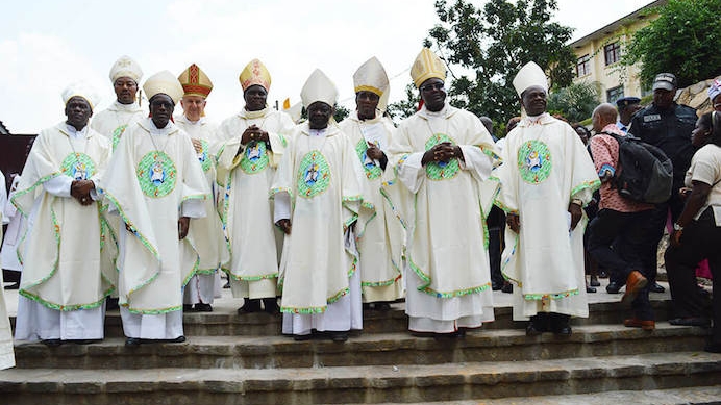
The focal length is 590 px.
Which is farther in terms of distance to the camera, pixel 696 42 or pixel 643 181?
pixel 696 42

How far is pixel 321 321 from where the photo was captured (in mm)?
5180

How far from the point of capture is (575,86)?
80.0 ft

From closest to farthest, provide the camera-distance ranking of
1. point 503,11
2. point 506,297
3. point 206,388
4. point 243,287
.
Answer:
point 206,388
point 243,287
point 506,297
point 503,11

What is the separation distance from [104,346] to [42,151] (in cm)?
186

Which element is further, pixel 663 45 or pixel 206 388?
pixel 663 45

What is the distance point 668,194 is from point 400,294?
2.75 meters

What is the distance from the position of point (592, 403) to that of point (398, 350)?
1.59 metres

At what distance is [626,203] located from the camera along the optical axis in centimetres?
589

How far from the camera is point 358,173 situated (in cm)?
547

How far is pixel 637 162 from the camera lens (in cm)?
579

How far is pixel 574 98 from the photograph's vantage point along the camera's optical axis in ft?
79.3

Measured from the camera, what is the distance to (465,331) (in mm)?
5254

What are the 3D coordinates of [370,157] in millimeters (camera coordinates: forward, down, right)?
(5914, -446, 98)

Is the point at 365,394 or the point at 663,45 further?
the point at 663,45

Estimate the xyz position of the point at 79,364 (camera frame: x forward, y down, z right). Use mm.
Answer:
(5094, 1393, -2406)

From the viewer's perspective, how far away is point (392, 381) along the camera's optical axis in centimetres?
471

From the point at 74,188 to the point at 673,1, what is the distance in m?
13.1

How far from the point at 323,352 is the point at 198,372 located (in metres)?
1.04

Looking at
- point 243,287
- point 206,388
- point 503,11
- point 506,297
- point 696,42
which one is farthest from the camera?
point 503,11

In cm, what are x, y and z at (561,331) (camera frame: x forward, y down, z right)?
(530, 115, 179)

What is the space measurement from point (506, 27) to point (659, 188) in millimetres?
18914

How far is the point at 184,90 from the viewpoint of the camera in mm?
6418
